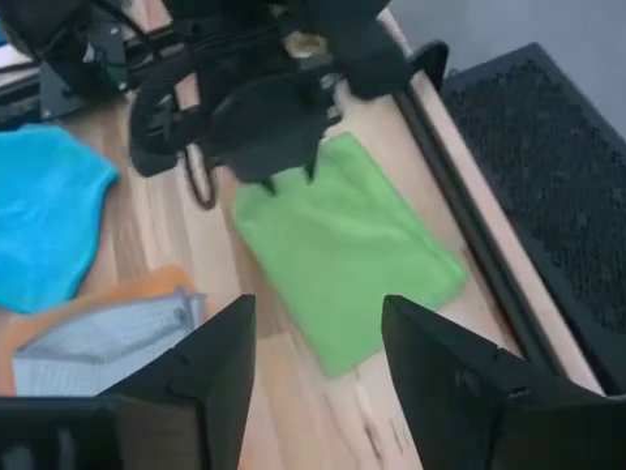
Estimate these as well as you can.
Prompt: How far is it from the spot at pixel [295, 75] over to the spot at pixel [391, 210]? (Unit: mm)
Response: 218 mm.

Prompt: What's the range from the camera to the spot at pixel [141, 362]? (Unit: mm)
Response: 367 mm.

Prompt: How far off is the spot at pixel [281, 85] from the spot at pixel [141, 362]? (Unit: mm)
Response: 273 mm.

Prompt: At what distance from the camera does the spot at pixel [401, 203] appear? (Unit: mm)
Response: 431 mm.

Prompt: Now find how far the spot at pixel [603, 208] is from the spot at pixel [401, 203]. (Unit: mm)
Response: 461 mm.

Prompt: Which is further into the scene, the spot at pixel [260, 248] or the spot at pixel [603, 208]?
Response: The spot at pixel [603, 208].

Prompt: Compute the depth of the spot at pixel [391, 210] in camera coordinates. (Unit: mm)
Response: 429 mm.

